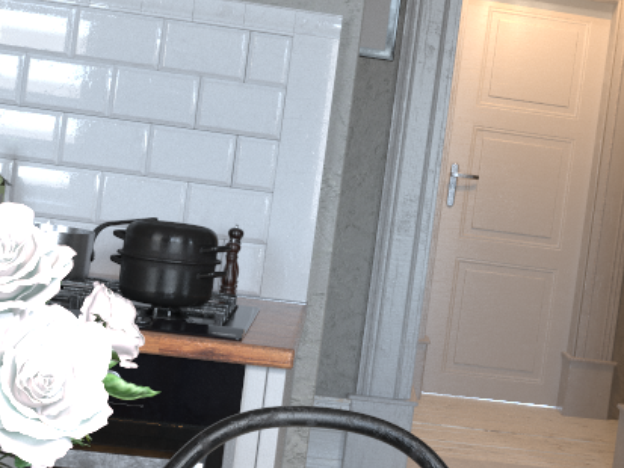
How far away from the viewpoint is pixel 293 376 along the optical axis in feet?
10.2

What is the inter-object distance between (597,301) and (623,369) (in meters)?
0.39

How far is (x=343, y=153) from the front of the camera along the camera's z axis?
10.2 ft

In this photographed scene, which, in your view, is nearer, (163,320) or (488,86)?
(163,320)

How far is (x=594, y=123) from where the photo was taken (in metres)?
7.02

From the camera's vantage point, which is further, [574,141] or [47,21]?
[574,141]

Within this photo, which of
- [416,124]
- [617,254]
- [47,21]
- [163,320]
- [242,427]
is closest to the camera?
[242,427]

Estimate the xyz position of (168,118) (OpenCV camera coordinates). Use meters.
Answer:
(-0.32, -0.26, 3.08)

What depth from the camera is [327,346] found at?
5134 millimetres

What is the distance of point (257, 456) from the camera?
7.92ft

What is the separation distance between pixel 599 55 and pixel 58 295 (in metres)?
5.00

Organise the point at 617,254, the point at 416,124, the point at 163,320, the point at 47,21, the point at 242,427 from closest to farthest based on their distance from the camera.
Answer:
the point at 242,427
the point at 163,320
the point at 47,21
the point at 416,124
the point at 617,254

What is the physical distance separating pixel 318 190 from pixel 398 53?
2082mm

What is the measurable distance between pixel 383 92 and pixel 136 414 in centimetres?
286

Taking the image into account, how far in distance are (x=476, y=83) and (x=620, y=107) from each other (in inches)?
30.3

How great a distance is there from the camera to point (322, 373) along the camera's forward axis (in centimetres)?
514

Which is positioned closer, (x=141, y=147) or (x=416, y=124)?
(x=141, y=147)

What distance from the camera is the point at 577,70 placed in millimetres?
7006

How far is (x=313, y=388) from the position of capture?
3.16 m

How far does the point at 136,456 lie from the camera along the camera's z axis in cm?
237

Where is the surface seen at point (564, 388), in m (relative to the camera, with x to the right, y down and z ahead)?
(1.32, 0.82, 6.93)

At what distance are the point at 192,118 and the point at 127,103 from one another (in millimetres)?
145

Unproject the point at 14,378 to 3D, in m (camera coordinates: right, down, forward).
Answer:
(-0.19, 0.09, 0.90)
